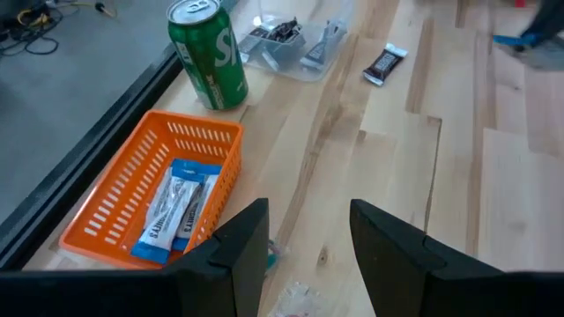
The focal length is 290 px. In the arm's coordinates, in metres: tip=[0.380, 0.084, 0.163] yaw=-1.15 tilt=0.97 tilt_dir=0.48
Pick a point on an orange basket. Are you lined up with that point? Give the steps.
Orange basket: pixel (132, 198)
Going straight down, the gripper lands at: (313, 295)
Gap right in the picture ≈ -0.180 m
Gap up in the picture ≈ 0.088 m
Picture right, in the arm's axes = (cos(yaw), sin(yaw)) = (cos(-1.15), sin(-1.15)) = (0.408, -0.913)
Picture up, in the arm's axes = (-sin(yaw), cos(yaw)) = (0.913, 0.408)
Move = gap right × picture right + gap up × picture up = -0.180 × (0.408, -0.913) + 0.088 × (0.913, 0.408) = (0.007, 0.200) m
New position = tip + move = (0.380, 0.084) + (0.007, 0.200) = (0.387, 0.284) m
Distance to move = √(0.007² + 0.200²) = 0.200 m
Lined up (within 0.02 m)? 0.200 ≥ 0.02, so no
